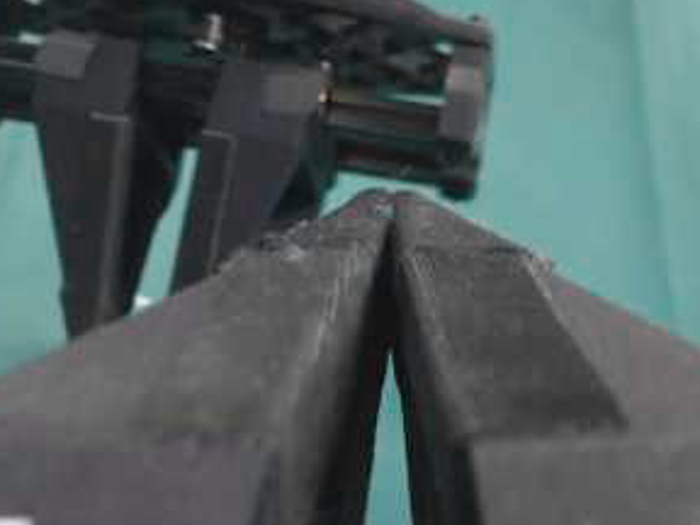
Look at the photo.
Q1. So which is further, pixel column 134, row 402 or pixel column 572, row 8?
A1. Pixel column 572, row 8

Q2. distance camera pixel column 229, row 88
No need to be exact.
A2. ~319 millimetres

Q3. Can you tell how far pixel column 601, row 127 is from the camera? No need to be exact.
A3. ~566 millimetres

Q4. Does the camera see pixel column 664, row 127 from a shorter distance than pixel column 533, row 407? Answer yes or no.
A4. No

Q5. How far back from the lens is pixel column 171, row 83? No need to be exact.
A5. ~345 millimetres

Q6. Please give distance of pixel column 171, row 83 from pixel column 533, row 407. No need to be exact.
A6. ~287 millimetres

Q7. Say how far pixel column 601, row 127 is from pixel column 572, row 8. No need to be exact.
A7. ~80 millimetres

